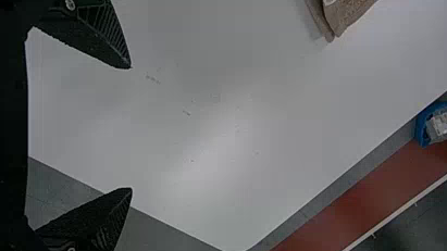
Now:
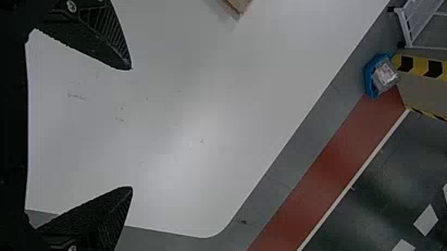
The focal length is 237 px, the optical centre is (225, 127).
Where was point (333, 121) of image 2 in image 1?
[370, 159]
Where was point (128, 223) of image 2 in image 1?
[160, 221]
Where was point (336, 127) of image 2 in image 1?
[372, 167]
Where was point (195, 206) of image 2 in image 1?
[227, 221]
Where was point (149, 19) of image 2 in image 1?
[242, 23]
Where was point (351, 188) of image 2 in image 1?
[372, 235]
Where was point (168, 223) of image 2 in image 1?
[196, 230]
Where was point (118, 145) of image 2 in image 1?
[174, 142]
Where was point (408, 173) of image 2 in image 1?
[443, 237]
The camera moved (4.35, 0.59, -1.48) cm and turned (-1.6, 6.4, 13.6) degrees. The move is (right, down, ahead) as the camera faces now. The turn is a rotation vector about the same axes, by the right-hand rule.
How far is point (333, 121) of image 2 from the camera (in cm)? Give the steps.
Match in image 1: (370, 159)
Lens distortion: small
Without the rotation = (370, 159) rotated by (1.6, -6.4, -13.6) degrees = (338, 121)
Disparity in x = 338 - 333 = 5 px, too small to triangulate
Depth ≈ 190.5 cm
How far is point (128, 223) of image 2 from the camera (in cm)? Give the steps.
Match in image 1: (160, 221)
Lens distortion: small
Without the rotation = (160, 221) rotated by (1.6, -6.4, -13.6) degrees = (156, 232)
Disparity in x = 156 - 128 = 28 px
Pixels from centre = 156 - 225 = -69 px
Depth = (focal length · move right - pixels from centre · move ahead) / disparity = (237 · 4.35 - (-69) · (-1.48)) / 28 = (1030.95 - 102.12) / 28 = 928.83 / 28 = 33.2 cm
